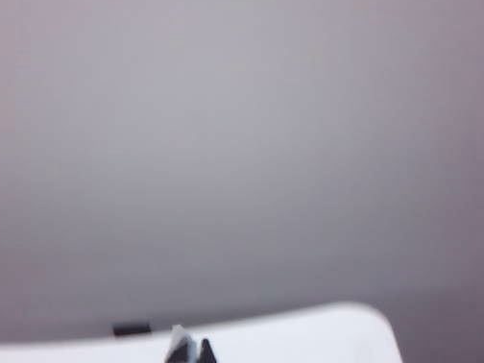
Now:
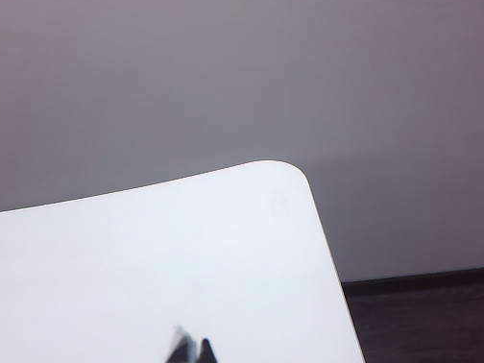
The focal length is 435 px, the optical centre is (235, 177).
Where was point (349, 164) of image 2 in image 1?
[432, 297]
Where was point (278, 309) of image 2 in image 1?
out of view
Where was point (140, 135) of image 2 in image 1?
[225, 261]
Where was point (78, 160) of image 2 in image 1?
[168, 282]
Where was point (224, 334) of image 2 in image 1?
out of view
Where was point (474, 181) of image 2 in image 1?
out of view
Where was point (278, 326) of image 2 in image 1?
out of view
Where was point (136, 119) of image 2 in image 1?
[223, 247]
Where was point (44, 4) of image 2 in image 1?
[155, 153]
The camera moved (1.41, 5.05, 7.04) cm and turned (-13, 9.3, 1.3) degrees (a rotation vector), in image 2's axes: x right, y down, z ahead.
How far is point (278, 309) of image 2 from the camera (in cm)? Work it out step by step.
Match in image 1: out of view, so can't triangulate
Depth by eye ≈ 34.6 cm
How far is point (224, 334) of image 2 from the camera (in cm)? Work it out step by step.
Match in image 1: out of view, so can't triangulate
Depth by eye ≈ 33.3 cm
